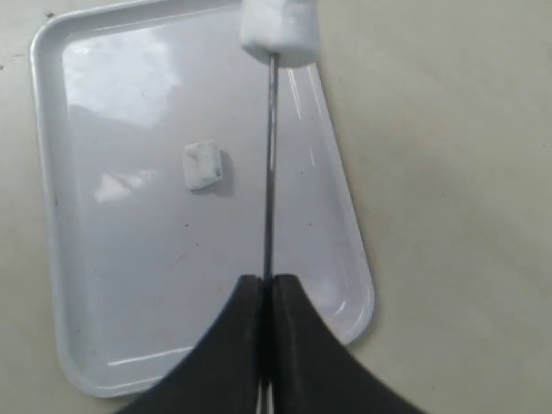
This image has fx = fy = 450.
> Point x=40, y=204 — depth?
28.4 cm
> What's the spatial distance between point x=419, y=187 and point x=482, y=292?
7.4 cm
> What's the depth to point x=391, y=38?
31.4 cm
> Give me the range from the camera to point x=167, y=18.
30.3 cm
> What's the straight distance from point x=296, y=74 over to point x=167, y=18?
9.6 cm
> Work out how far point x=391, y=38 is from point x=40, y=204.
26.0 cm
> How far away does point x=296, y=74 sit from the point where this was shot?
29.8 cm
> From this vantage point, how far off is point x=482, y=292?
28.4 cm
